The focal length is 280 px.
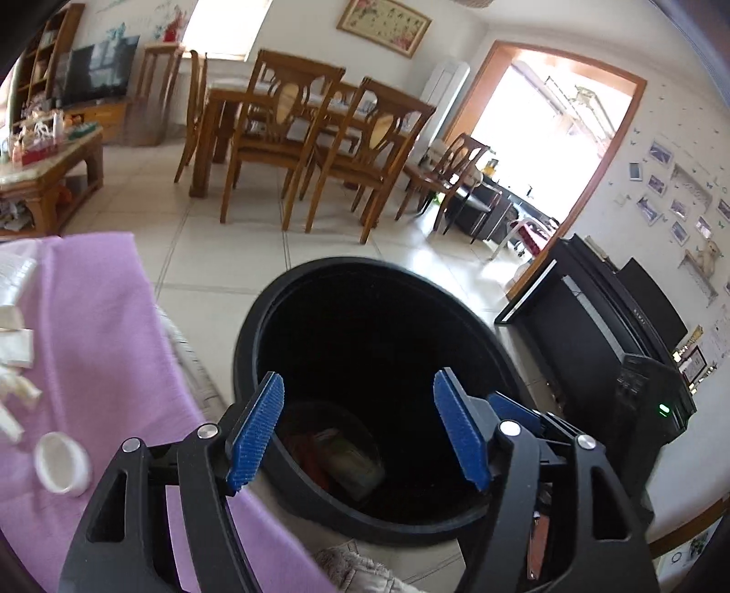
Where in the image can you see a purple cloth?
[100, 319]

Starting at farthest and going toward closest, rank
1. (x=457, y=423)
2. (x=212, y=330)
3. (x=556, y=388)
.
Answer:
(x=556, y=388)
(x=212, y=330)
(x=457, y=423)

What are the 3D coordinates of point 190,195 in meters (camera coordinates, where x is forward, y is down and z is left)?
(1.596, -0.759, 1.168)

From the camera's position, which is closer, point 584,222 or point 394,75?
point 584,222

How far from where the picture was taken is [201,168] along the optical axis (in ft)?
4.877

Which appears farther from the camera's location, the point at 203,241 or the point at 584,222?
the point at 584,222

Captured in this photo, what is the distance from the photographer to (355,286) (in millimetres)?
304

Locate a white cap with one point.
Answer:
(62, 463)

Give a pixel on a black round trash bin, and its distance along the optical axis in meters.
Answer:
[256,328], 0.190 meters

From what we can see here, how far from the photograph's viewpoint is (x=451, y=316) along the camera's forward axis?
1.091ft

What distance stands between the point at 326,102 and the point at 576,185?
4.229 metres

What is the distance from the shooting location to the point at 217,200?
5.526 feet

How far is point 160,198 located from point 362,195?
5.157ft

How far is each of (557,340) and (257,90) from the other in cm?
251.1

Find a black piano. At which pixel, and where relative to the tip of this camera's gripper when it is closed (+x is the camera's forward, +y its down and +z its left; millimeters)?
(593,338), offset (1298, 189, -1593)

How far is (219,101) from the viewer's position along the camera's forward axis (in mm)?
1202

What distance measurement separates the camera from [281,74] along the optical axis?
0.977 metres

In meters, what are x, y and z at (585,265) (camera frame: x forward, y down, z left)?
(1.297, -0.240, -1.364)

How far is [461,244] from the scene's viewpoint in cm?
290.8

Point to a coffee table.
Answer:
(50,173)

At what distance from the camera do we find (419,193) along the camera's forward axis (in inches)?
123.41

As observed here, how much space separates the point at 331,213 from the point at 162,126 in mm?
2223
